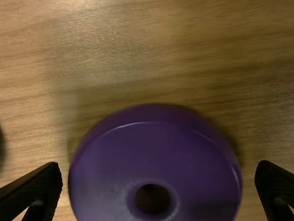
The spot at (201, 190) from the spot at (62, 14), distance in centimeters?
~9.1 centimeters.

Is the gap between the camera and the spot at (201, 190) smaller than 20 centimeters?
Yep.

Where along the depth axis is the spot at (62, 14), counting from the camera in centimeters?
~8.4 centimeters.

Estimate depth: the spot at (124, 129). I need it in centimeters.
~7.8 centimeters.

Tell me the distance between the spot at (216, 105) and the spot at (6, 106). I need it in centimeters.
~9.9 centimeters.

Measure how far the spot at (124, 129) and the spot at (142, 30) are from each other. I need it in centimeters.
~4.1 centimeters.

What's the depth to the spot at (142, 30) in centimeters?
~8.3 centimeters.

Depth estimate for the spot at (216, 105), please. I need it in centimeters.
~9.1 centimeters.

